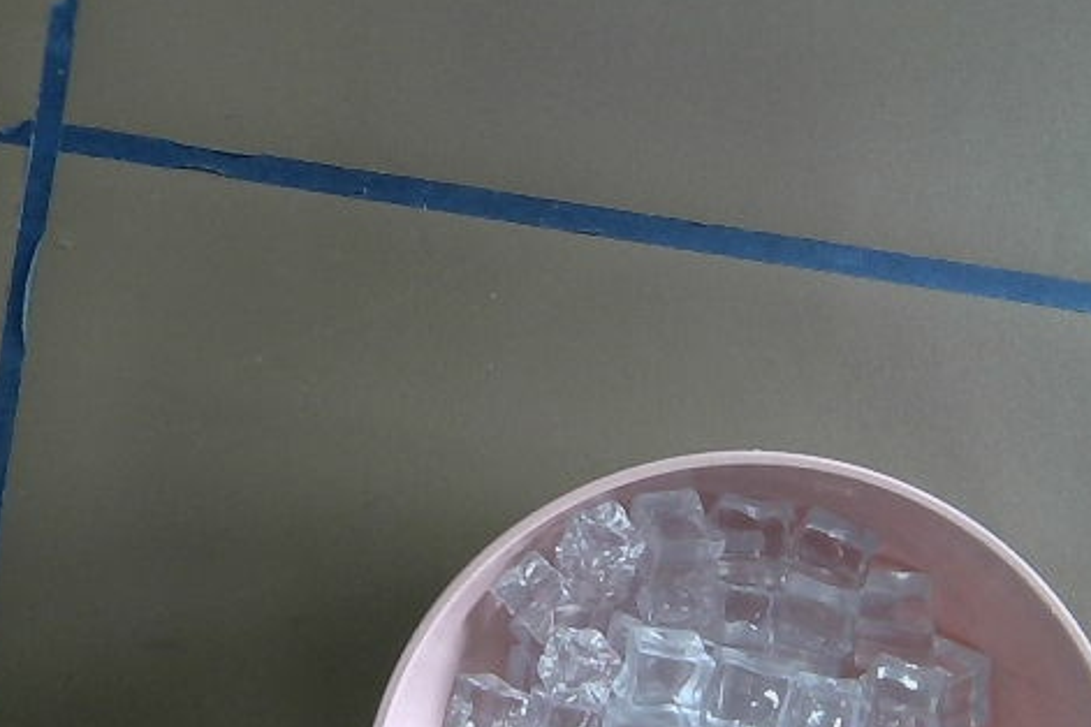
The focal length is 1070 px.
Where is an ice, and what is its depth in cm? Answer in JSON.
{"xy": [487, 707], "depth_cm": 33.3}
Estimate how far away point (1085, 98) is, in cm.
35.8
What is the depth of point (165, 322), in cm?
37.8
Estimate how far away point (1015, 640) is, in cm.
30.0
